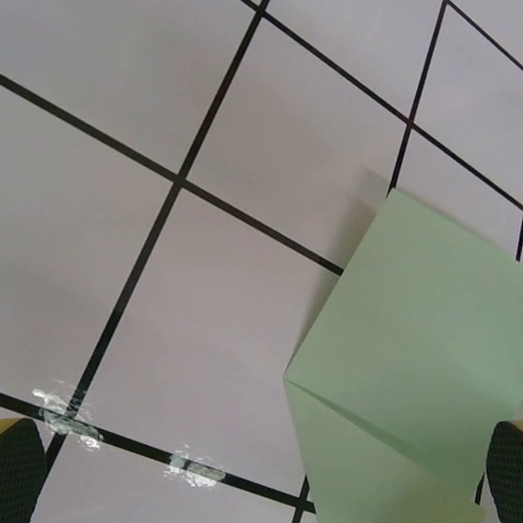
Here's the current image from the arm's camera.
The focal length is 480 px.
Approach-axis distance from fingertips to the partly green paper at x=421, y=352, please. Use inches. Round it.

5

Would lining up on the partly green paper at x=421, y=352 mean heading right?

yes

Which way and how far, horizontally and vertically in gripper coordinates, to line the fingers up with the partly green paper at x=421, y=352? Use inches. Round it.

right by 3, down by 3

